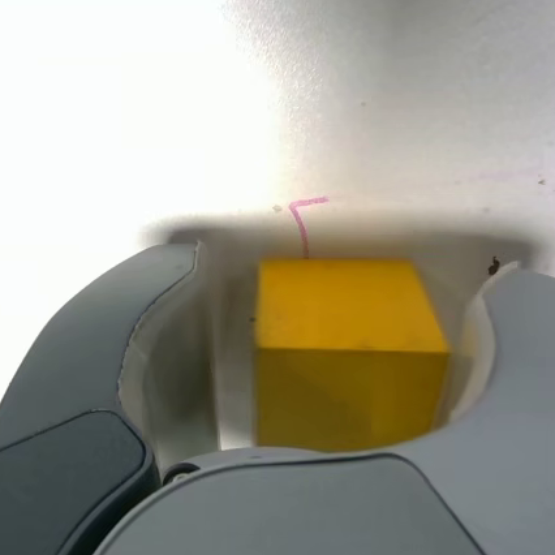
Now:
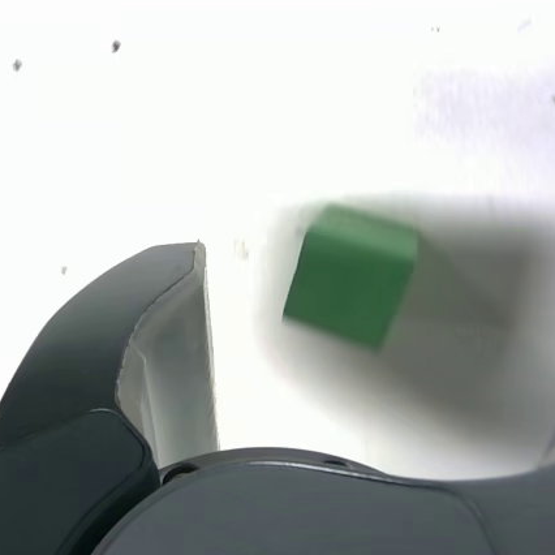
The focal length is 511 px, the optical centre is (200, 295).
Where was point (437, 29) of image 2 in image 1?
out of view
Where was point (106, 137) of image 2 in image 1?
out of view
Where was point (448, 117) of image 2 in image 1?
out of view
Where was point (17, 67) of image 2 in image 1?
out of view
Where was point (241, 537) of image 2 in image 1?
moved
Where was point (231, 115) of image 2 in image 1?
out of view
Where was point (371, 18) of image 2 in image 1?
out of view
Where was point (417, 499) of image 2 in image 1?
on the gripper
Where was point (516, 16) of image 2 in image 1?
out of view
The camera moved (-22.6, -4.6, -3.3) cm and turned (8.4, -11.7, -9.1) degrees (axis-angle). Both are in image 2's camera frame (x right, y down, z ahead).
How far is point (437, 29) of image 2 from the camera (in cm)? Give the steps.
Match in image 1: out of view, so can't triangulate
Estimated depth ≈ 18.4 cm
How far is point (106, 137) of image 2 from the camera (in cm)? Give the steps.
Match in image 1: out of view, so can't triangulate
Estimated depth ≈ 25.2 cm
